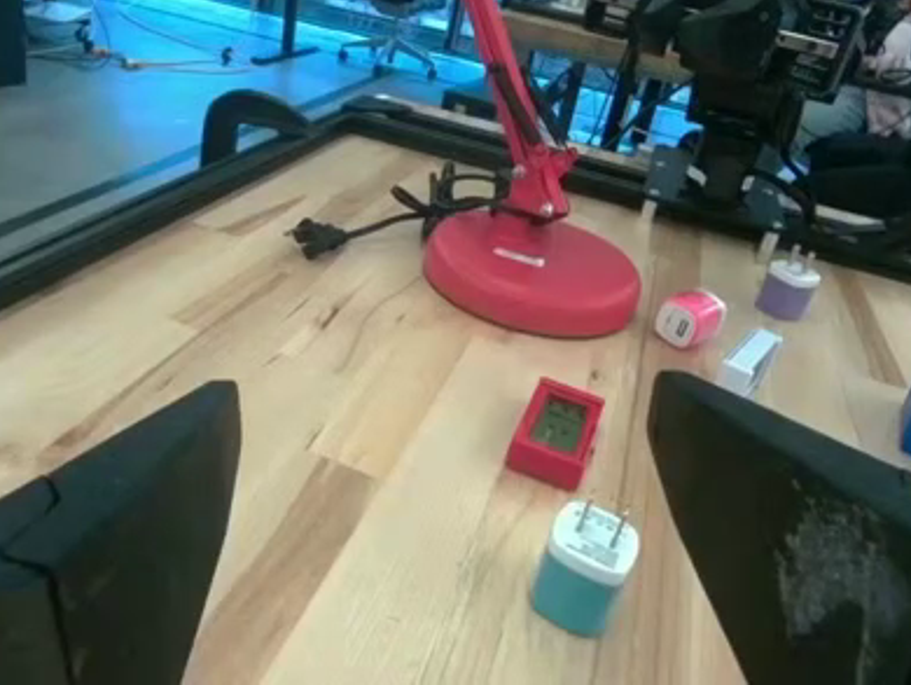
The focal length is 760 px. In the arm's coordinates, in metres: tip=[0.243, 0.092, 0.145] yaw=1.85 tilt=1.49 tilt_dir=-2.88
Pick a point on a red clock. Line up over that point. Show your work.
Red clock: pixel (550, 452)
Going straight down, the gripper lands: below the image
Gap right in the image ≈ 0.087 m
Gap up in the image ≈ 0.186 m
Image right, in the arm's axes = (cos(yaw), sin(yaw)) = (cos(1.85), sin(1.85)) = (-0.276, 0.961)
Image up, in the arm's axes = (-sin(yaw), cos(yaw)) = (-0.961, -0.276)
Move = gap right × image right + gap up × image up = 0.087 × (-0.276, 0.961) + 0.186 × (-0.961, -0.276) = (-0.203, 0.032) m
New position = tip + move = (0.243, 0.092) + (-0.203, 0.032) = (0.040, 0.124) m
Distance to move = √((-0.203)² + 0.032²) = 0.206 m
Lined up before the move (within 0.02 m)? 0.206 ≥ 0.02, so no
